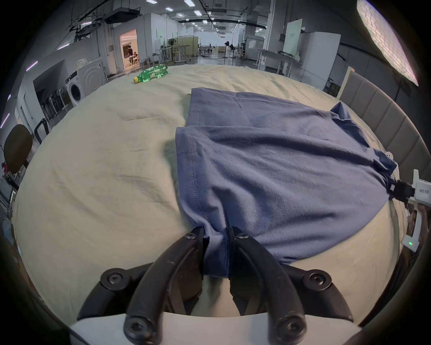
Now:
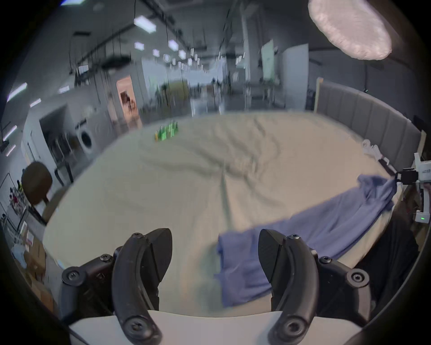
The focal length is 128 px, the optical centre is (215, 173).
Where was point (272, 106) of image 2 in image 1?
hidden
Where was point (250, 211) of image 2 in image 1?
hidden
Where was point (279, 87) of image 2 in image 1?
[298, 65]
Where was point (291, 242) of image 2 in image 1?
on the gripper
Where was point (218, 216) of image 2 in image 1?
hidden
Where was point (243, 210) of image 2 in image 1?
hidden
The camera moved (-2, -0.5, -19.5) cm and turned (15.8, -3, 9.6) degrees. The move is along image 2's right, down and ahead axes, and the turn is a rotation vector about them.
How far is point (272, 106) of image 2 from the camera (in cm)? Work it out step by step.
In image 1: hidden, so can't triangulate
Depth by eye ≈ 336.1 cm
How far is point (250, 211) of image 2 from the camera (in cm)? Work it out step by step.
In image 1: hidden, so can't triangulate
Depth by eye ≈ 26.3 cm
